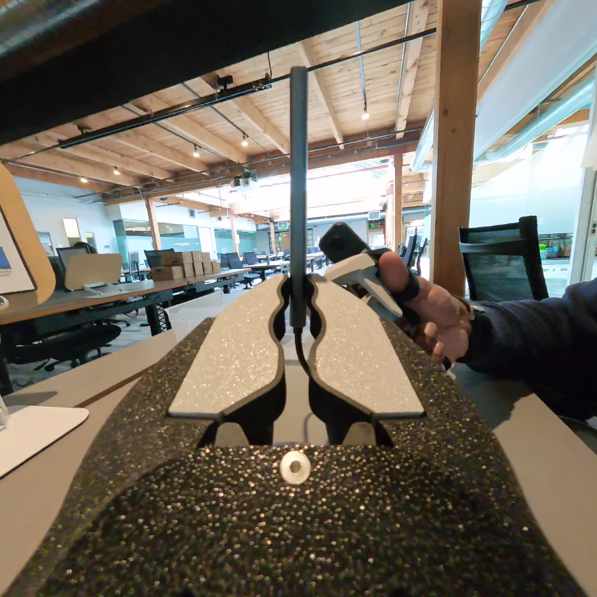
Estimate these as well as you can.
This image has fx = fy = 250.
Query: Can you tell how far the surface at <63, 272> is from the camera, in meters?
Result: 2.043 m
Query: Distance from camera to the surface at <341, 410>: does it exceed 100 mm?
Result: no
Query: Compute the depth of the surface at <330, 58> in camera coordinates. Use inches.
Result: 132.4 in
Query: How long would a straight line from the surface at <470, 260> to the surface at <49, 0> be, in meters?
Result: 3.014 m
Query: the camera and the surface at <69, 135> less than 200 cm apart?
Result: no
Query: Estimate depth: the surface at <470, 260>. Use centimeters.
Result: 114.0 cm
